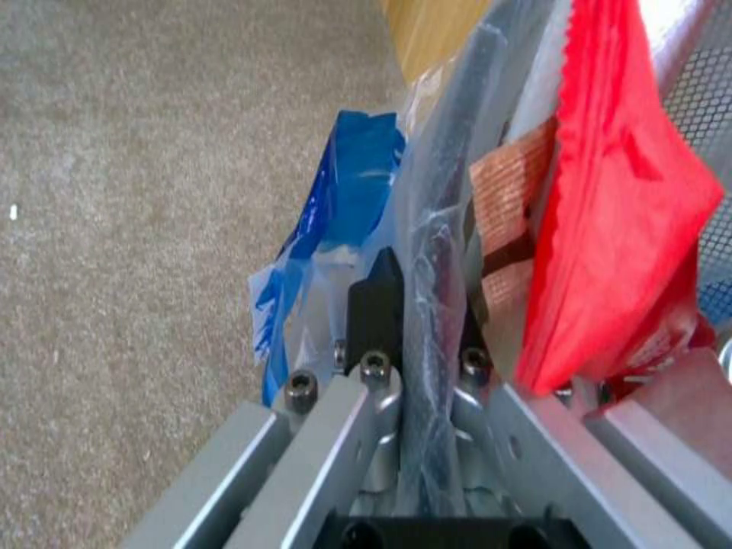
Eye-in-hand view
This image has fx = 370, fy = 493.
**Question:** From where this photo was taken, how far away is pixel (258, 53)? Report lengths in centimetres. Just the number.
**Answer:** 47.7

**Question:** From where this photo was taken, how far away is pixel (422, 40)? Report lengths in centimetres. Just the number.
**Answer:** 48.8

**Question:** From where this photo was taken, how far away is pixel (94, 506)? Report lengths in centimetres. Just the number.
**Answer:** 28.5

**Question:** From where this photo was taken, how far away is pixel (159, 414)? Report lengths in centimetres. Just the number.
**Answer:** 31.7

**Question:** From where this photo was taken, how far away is pixel (47, 289)? Report lengths in centimetres. Just the number.
**Answer:** 32.5

**Question:** From where this photo was taken, how far away is pixel (171, 307)? Report lengths in centimetres. Just the number.
**Answer:** 34.8

